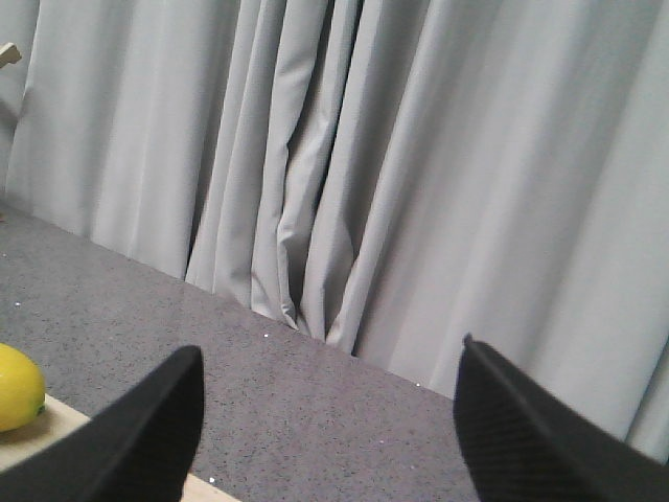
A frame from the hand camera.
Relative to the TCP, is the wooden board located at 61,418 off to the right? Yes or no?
No.
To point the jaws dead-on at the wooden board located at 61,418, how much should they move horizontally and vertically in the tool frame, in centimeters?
Left 23.0 cm, down 22.3 cm.
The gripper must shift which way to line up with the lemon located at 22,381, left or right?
Left.
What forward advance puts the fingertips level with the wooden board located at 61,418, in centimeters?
25.9 cm.
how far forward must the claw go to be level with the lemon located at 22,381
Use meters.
0.234 m.
